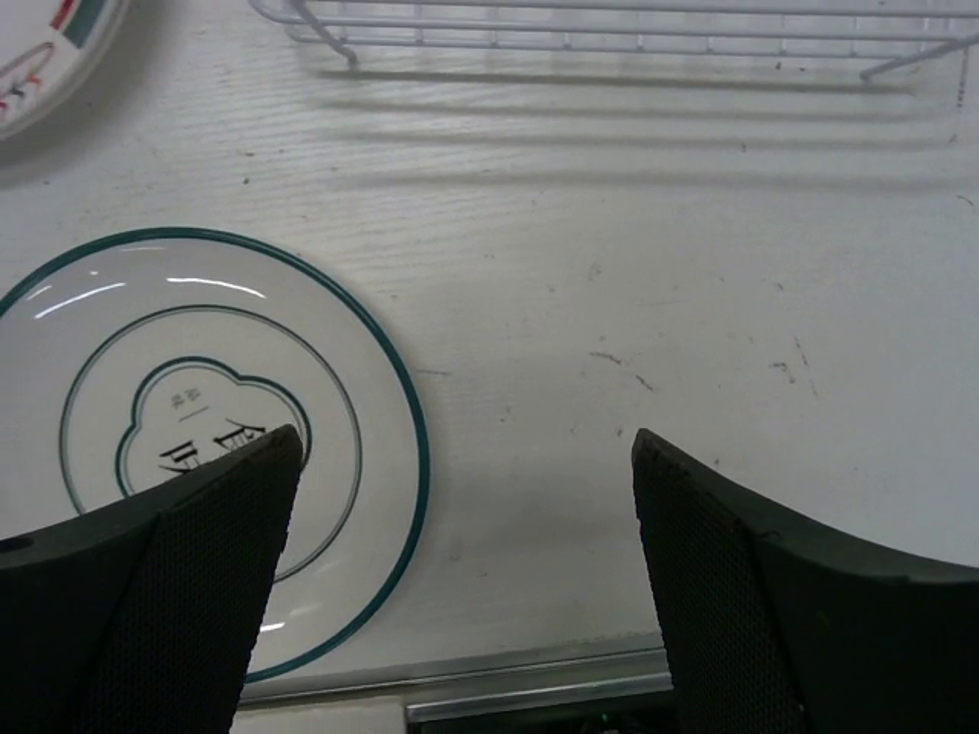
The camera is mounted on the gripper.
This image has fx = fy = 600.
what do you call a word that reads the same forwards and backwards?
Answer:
it's called a palindrome.
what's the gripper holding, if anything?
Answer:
nothing
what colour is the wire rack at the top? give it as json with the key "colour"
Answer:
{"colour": "white"}
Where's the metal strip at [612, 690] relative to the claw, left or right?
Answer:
Right
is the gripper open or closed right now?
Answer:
open
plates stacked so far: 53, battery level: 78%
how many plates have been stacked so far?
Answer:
53 plates
